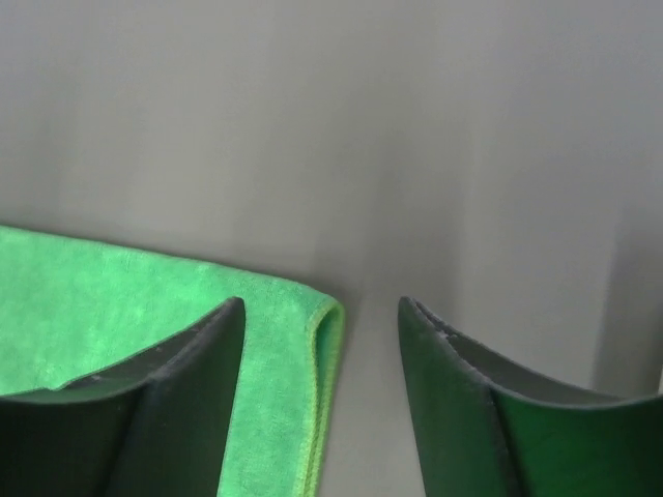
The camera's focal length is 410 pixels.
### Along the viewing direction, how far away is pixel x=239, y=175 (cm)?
21.8 centimetres

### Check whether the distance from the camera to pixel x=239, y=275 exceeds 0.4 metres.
no

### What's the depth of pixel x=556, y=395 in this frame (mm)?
66 millimetres

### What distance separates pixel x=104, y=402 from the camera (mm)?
58 millimetres

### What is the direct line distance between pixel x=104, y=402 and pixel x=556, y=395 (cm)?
7.0 centimetres

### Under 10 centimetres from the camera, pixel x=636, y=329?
no

